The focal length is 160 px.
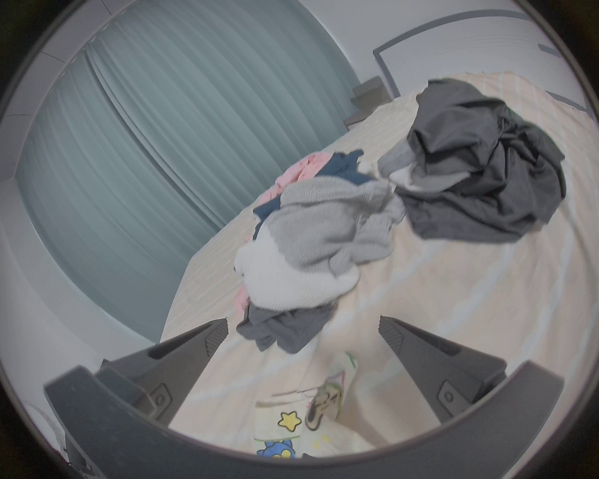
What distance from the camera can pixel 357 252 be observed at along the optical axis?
0.188 metres

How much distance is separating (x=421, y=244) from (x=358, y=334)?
134 mm

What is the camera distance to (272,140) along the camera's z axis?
1056 mm

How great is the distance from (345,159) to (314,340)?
0.923ft

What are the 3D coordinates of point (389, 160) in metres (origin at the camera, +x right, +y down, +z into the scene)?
(0.179, -0.158, 0.278)

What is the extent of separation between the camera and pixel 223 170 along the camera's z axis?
102.1 cm

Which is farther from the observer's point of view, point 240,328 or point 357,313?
point 240,328

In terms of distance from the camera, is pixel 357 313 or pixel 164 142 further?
pixel 164 142

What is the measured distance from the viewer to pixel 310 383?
5.30 inches

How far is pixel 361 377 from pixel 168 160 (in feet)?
4.487

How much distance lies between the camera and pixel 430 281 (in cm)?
14.0

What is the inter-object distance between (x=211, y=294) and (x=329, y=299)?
372 millimetres

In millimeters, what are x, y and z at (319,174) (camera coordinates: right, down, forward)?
(34, -112, 264)

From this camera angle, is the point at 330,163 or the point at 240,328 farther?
the point at 330,163

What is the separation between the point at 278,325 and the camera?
184 millimetres

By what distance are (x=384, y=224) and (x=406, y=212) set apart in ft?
0.159

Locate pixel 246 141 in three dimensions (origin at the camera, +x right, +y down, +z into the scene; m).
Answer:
(-0.374, -0.689, 0.996)

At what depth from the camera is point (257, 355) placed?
0.194 m

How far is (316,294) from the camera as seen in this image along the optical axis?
165 millimetres

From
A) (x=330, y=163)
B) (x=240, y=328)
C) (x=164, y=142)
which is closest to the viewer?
(x=240, y=328)

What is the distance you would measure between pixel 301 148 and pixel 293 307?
125.8 centimetres

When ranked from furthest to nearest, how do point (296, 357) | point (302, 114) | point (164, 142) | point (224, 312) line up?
point (302, 114), point (164, 142), point (224, 312), point (296, 357)

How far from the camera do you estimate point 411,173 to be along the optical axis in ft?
0.775
